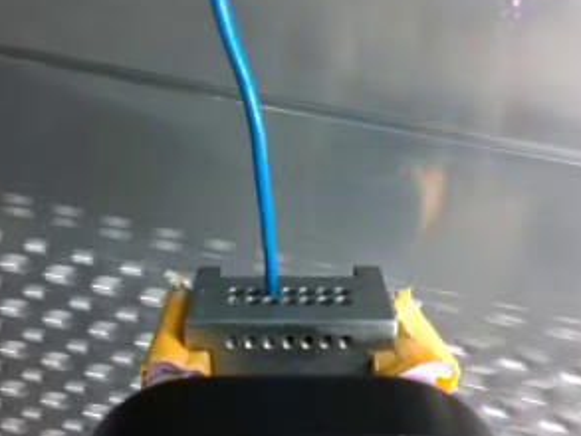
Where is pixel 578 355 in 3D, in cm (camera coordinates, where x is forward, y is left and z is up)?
(19.4, -9.2, -4.4)

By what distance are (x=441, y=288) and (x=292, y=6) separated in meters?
0.10

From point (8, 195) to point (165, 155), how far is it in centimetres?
6.6

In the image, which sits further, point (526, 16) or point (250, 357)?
point (526, 16)

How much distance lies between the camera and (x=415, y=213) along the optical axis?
190mm

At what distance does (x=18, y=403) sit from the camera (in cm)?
25.4

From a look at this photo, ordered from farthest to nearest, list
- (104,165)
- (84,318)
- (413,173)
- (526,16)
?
(84,318) > (104,165) > (413,173) > (526,16)

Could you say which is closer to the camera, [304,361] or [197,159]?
[304,361]

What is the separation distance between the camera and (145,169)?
206mm

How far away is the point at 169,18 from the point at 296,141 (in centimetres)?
5.5

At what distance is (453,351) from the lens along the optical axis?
0.666 feet

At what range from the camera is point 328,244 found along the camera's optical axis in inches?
7.87

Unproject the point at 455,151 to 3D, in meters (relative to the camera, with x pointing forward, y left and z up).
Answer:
(0.181, -0.049, 0.020)

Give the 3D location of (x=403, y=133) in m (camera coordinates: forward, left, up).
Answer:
(0.183, -0.034, 0.026)

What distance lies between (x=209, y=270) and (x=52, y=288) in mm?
128

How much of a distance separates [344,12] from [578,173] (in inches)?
3.24

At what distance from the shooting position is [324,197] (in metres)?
0.20

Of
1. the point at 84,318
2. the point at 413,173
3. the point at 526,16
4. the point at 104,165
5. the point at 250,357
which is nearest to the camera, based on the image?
the point at 250,357

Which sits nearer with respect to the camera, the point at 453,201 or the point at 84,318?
the point at 453,201

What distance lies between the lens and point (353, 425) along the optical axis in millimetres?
77

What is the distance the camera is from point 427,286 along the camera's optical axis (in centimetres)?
19.7

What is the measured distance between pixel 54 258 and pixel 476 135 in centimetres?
15.8

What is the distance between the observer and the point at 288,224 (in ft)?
0.66
